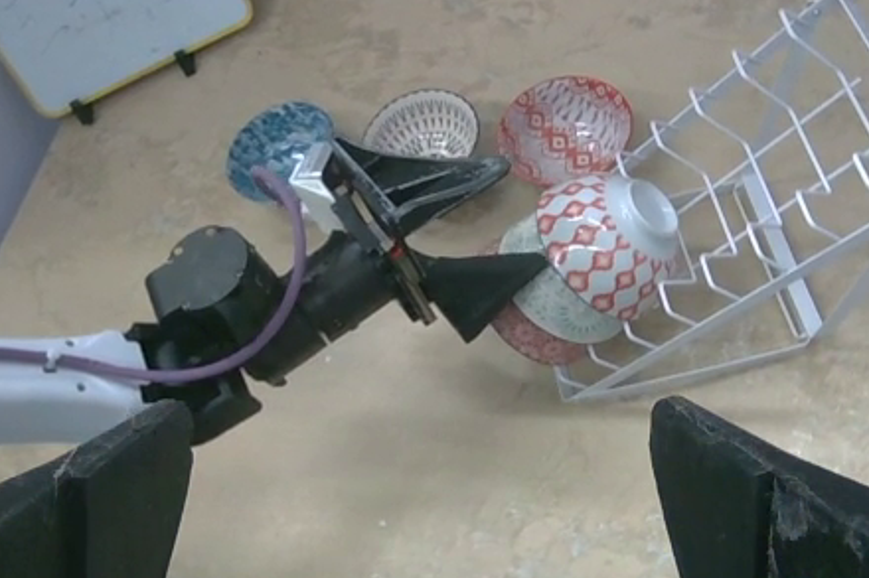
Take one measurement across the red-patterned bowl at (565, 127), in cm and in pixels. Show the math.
Actual size ≈ 11.8 cm
Edge pixels: (500, 143), (631, 113)
Size in the image = √((631 - 500)² + (143 - 113)²) = 134 px
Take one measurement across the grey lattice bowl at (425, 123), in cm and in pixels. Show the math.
Actual size ≈ 10.6 cm
Edge pixels: (371, 119), (479, 127)
Size in the image = √((479 - 371)² + (127 - 119)²) = 108 px
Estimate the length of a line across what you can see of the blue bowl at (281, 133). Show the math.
Actual size ≈ 11.7 cm
Edge pixels: (235, 186), (314, 104)
Size in the image = √((314 - 235)² + (186 - 104)²) = 114 px
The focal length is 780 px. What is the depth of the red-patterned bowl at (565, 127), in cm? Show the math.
Distance from the camera = focal length · actual size / size in the image = 780 · 11.8 / 134 = 68.7 cm
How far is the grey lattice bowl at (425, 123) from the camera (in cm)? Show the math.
Distance from the camera = focal length · actual size / size in the image = 780 · 10.6 / 108 = 76.6 cm
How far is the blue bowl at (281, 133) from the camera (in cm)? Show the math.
Distance from the camera = focal length · actual size / size in the image = 780 · 11.7 / 114 = 80.1 cm
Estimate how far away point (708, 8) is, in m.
0.754
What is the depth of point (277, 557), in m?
0.662
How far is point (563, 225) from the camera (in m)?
0.524
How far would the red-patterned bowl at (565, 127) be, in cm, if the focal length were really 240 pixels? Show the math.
Distance from the camera = focal length · actual size / size in the image = 240 · 11.8 / 134 = 21.1 cm
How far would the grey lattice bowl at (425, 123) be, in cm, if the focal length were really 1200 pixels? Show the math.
Distance from the camera = focal length · actual size / size in the image = 1200 · 10.6 / 108 = 117.8 cm
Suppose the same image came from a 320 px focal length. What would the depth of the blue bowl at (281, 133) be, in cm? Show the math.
Distance from the camera = focal length · actual size / size in the image = 320 · 11.7 / 114 = 32.8 cm
